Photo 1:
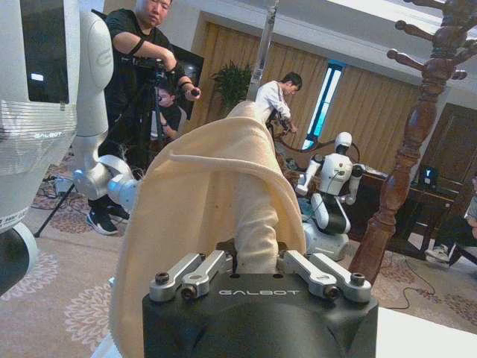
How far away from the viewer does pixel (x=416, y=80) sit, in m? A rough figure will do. 4.5m
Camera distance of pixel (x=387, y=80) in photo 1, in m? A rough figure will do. 4.9m
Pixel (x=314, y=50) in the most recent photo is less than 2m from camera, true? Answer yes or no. no
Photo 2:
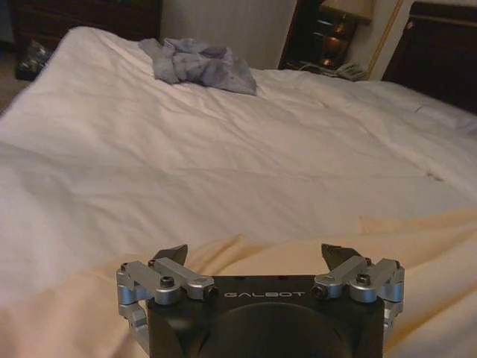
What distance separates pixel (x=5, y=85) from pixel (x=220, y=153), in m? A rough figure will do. 2.4m
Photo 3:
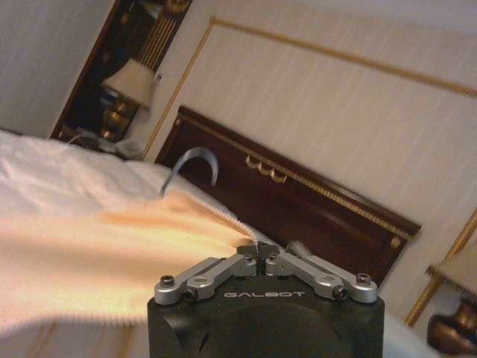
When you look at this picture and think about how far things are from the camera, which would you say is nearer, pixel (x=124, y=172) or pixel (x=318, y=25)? pixel (x=124, y=172)
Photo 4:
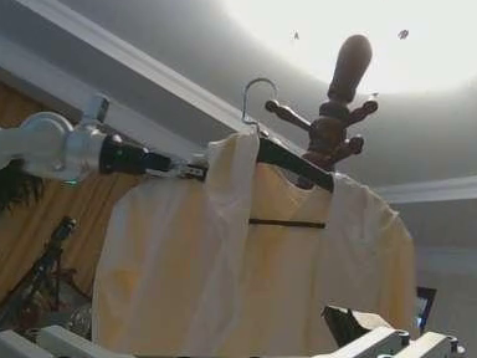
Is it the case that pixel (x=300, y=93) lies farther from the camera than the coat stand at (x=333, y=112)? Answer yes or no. yes
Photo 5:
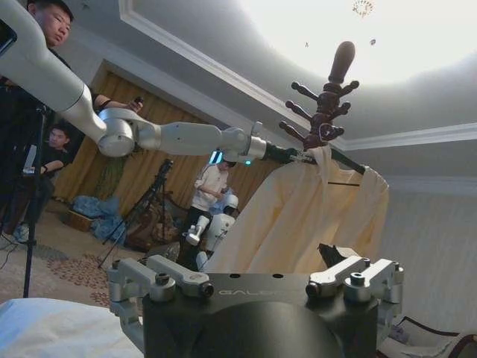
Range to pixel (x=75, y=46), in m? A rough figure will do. 4.1m
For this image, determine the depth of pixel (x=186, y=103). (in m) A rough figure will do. 4.6m
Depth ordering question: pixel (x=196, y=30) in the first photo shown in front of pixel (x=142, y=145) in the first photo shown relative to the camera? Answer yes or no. no
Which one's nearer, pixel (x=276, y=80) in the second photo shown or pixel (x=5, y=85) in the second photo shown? pixel (x=276, y=80) in the second photo shown
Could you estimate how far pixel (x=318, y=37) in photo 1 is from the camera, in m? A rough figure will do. 4.2m
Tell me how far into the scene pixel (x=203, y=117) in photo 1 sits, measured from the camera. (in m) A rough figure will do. 5.0m
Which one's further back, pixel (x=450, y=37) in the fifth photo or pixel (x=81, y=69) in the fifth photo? pixel (x=81, y=69) in the fifth photo
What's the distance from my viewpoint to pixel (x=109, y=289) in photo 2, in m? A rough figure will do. 0.3m
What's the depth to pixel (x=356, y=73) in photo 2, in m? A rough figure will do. 2.3m
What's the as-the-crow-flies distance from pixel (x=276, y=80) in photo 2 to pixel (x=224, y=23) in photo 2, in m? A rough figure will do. 2.2m
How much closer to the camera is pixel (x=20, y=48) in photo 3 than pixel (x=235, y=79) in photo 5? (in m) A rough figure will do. 0.9m
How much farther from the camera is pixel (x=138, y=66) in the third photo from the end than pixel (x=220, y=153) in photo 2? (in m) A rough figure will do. 1.9m
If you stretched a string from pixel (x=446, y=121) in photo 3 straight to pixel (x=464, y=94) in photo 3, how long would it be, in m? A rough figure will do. 0.2m
